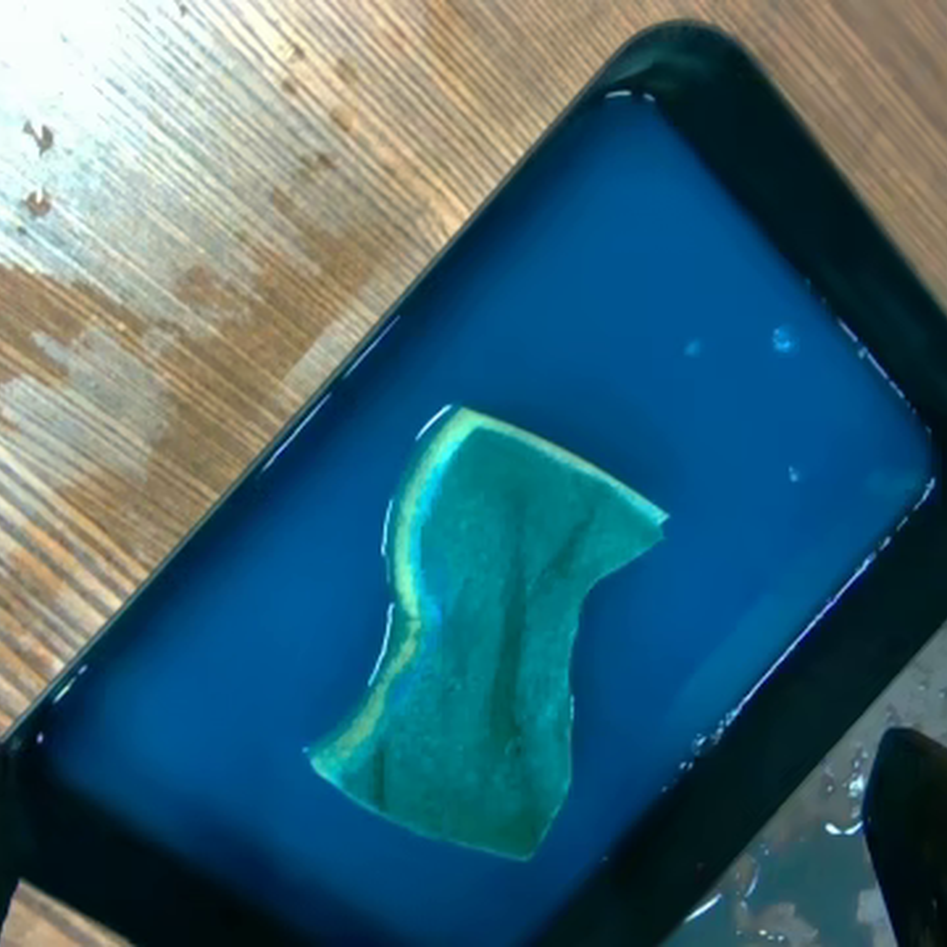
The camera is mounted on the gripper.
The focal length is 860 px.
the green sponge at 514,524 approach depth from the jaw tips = 12.8 centimetres
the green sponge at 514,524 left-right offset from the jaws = right: 2.0 centimetres
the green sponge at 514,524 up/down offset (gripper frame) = down: 4.0 centimetres
